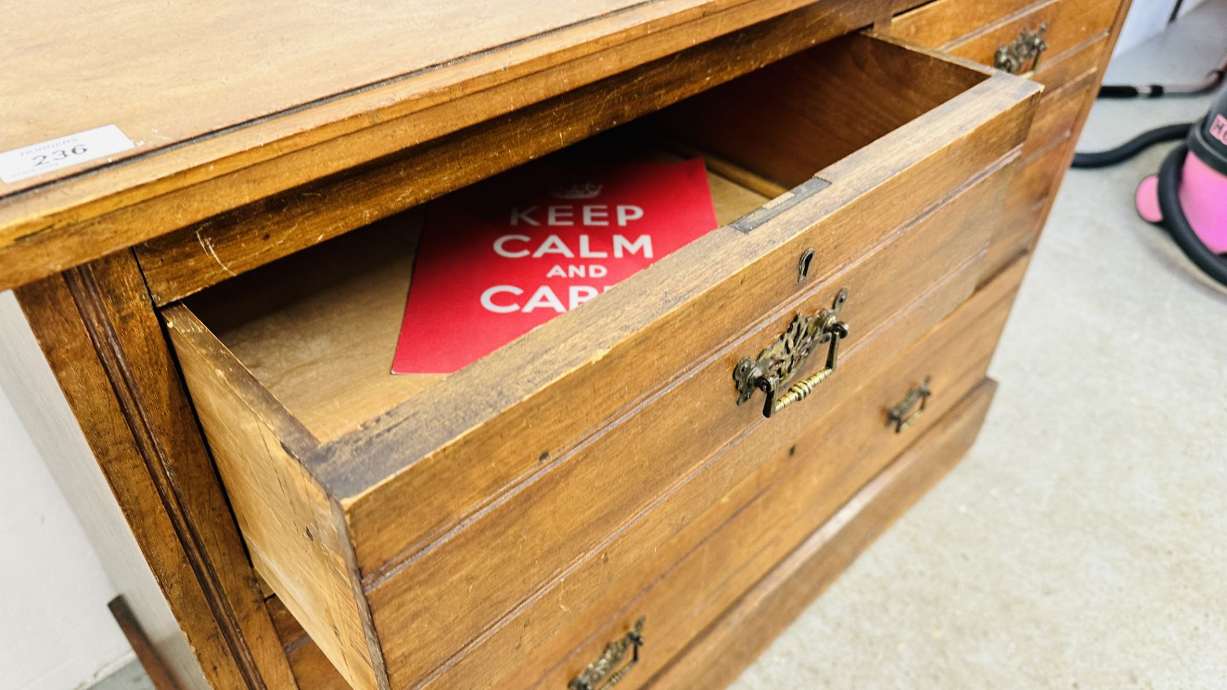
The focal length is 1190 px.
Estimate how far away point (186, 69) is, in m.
0.538
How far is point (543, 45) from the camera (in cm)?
56.4
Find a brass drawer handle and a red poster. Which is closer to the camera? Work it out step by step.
Brass drawer handle: pixel (793, 359), depth ~ 63.1 cm
Red poster: pixel (539, 252), depth ~ 73.2 cm
Compare the depths: 63.1 < 73.2
Closer to the camera: brass drawer handle
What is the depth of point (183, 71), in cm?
53.7
